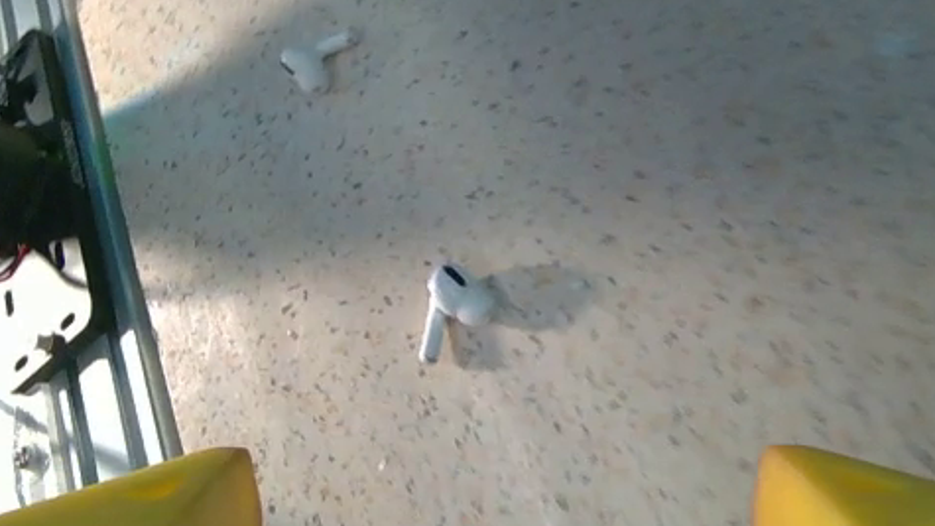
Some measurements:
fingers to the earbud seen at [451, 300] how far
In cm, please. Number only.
14.8

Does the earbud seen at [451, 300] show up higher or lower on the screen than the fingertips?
higher

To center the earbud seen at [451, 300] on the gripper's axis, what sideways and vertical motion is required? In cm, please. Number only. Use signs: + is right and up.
-1.5, -6.2

